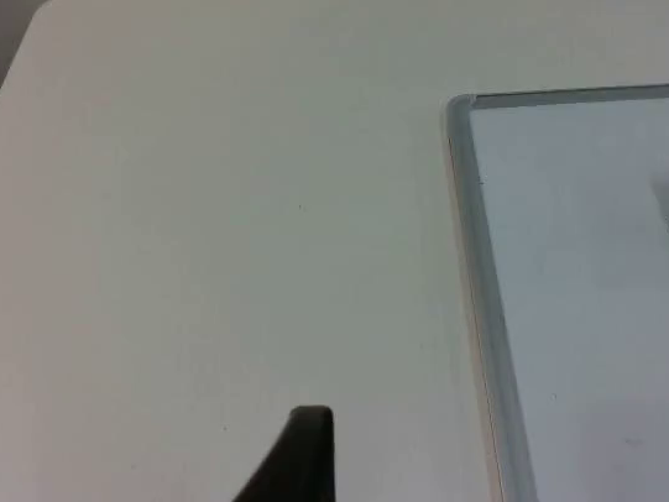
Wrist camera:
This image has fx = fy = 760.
distance camera to the spot at (382, 59):
64.3 cm
d(the spot at (106, 233), the spot at (12, 449)):
16.1 cm
the spot at (575, 224) camera distance:
50.7 cm
depth at the spot at (12, 449):
42.5 cm
